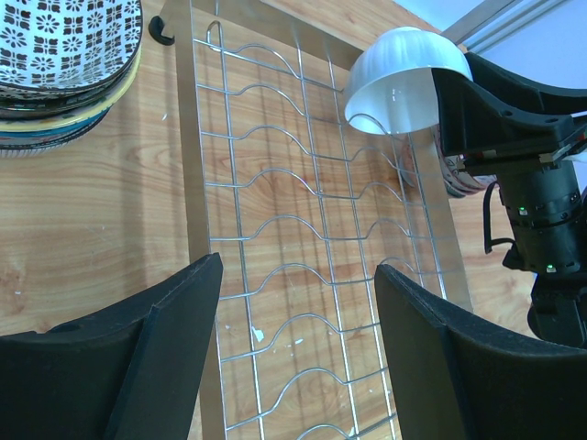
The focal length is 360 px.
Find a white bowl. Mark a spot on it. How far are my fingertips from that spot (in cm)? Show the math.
Where the fingertips would meet: pixel (297, 268), depth: about 14.9 cm
White bowl: pixel (390, 84), depth: about 34.9 cm
Forward = object depth - fingertip depth = 34.9 - 14.9 = 20.0 cm
Right of the fingertips: about 9.0 cm
Down from the fingertips: about -15.4 cm
Straight-line distance = sqrt(forward^2 + right^2 + down^2) = sqrt(20.0^2 + 9.0^2 + (-15.4)^2) = 26.8 cm
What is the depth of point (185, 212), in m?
0.268
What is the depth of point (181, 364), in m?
0.103
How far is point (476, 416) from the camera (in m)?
0.066
